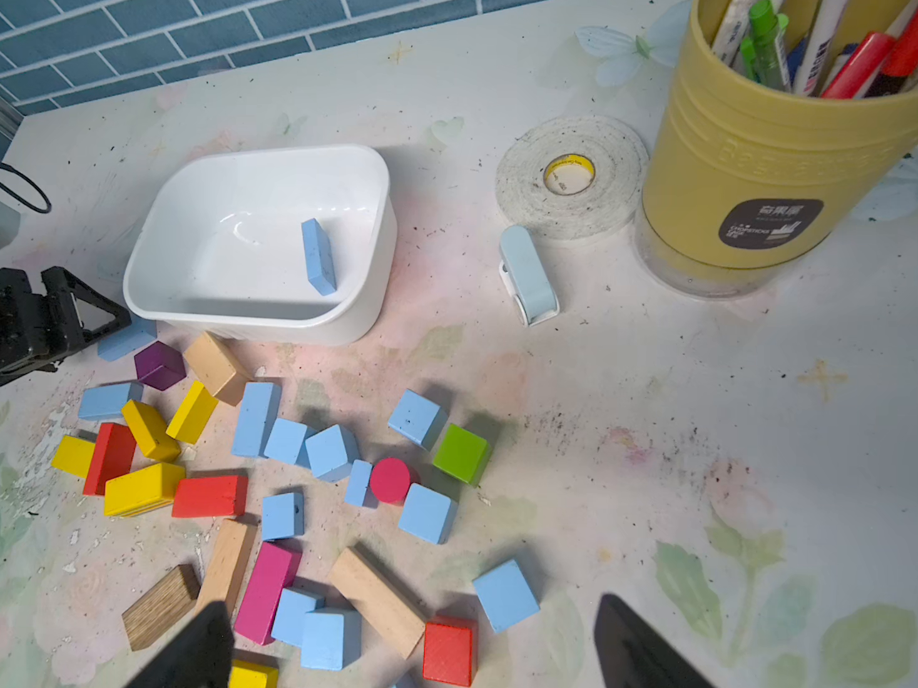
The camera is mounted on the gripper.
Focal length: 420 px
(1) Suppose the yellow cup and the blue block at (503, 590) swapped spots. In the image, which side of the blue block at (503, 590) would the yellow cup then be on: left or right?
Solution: Left.
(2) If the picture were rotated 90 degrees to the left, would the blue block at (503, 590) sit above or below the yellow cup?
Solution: Below.
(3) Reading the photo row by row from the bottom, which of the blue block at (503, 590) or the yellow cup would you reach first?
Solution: The blue block.
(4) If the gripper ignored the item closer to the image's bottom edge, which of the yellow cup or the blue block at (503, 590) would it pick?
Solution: The yellow cup.
